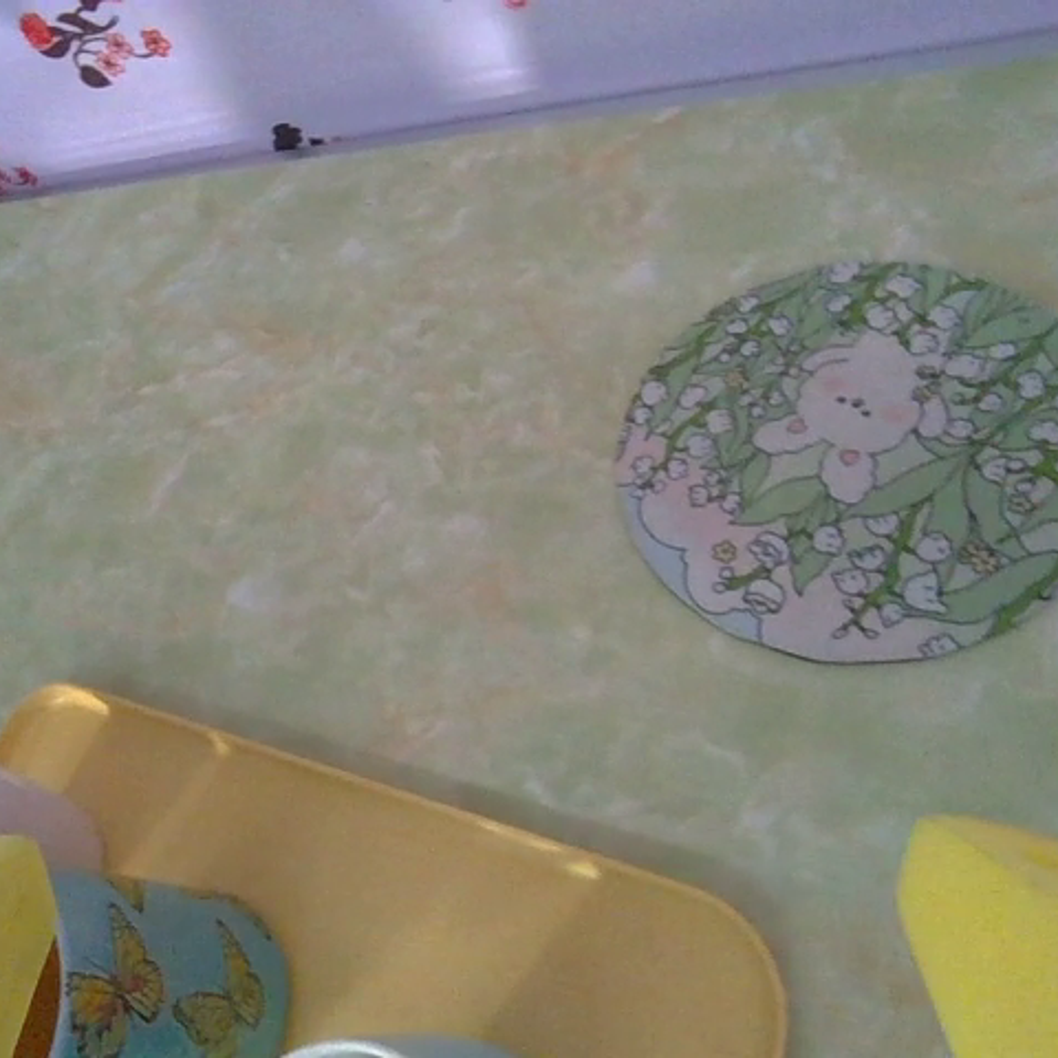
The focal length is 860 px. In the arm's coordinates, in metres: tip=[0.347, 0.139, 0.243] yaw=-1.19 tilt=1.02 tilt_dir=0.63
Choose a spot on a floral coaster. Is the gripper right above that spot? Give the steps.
Floral coaster: at (869, 459)
Where the gripper would land: (751, 974)
Gap right in the picture ≈ 0.077 m
Gap up in the picture ≈ 0.175 m
Picture right, in the arm's axes = (cos(yaw), sin(yaw)) = (cos(-1.19), sin(-1.19)) = (0.372, -0.928)
Picture up, in the arm's axes = (-sin(yaw), cos(yaw)) = (0.928, 0.372)
Move = gap right × picture right + gap up × picture up = 0.077 × (0.372, -0.928) + 0.175 × (0.928, 0.372) = (0.191, -0.006) m
Target = tip + move = (0.347, 0.139) + (0.191, -0.006) = (0.538, 0.133) m
Distance to move = √(0.191² + (-0.006)²) = 0.191 m
Lined up (within 0.02 m)? 0.191 ≥ 0.02, so no
